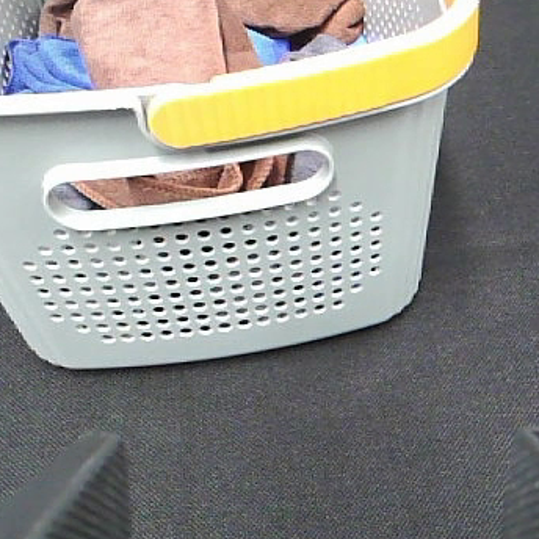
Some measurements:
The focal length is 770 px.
<question>Up-down offset from the TCP line to the blue cloth at (46, 66), per the wrist camera?</question>
<answer>Up by 0.03 m.</answer>
<question>Relative to the gripper, how far over to the left or right is the blue cloth at (46, 66)?</question>
<answer>Left by 0.16 m.</answer>
<question>Determine if the end effector, advanced 0.1 m along its pointing direction, would still be short of the basket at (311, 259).</question>
<answer>Yep.</answer>
<question>Ignoring left-right and up-down, how far ahead of the fingers along the gripper's pointing direction is the blue cloth at (46, 66)?</question>
<answer>0.41 m.</answer>
